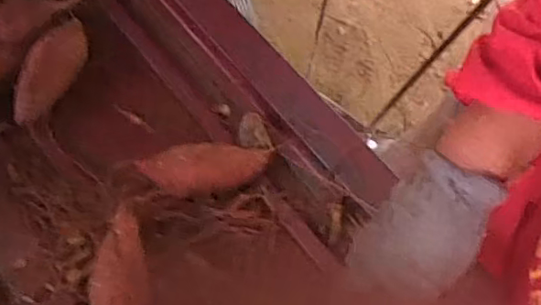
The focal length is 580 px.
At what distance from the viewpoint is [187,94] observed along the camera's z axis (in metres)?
0.63

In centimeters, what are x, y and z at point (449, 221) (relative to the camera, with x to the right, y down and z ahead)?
(10.7, 4.1, 35.0)

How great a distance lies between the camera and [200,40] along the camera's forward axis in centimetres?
64.4

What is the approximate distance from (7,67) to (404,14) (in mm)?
1233

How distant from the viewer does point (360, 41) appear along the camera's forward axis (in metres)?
1.57

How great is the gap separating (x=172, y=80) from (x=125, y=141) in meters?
0.09

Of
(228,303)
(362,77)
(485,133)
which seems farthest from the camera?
(362,77)

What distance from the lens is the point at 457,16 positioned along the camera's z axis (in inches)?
64.44

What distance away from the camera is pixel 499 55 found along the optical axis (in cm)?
36.3

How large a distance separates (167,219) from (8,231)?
15.1 centimetres

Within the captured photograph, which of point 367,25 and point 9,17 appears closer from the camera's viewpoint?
point 9,17

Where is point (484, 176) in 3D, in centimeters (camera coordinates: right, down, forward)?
(13.0, 1.4, 35.4)

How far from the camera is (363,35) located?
157.6cm

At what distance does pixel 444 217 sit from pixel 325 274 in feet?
0.69

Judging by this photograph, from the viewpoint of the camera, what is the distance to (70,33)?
2.014ft

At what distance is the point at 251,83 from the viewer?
609mm

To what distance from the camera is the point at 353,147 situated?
56.6cm

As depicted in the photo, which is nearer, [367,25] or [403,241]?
[403,241]

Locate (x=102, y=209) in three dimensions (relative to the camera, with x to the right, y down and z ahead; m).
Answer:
(-0.162, 0.055, 0.564)

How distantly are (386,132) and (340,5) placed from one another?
0.40m

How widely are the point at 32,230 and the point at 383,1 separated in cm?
130.9

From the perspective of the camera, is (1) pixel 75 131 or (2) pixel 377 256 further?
(1) pixel 75 131

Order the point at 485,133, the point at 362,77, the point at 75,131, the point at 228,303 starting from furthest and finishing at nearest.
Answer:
the point at 362,77 > the point at 75,131 > the point at 228,303 > the point at 485,133
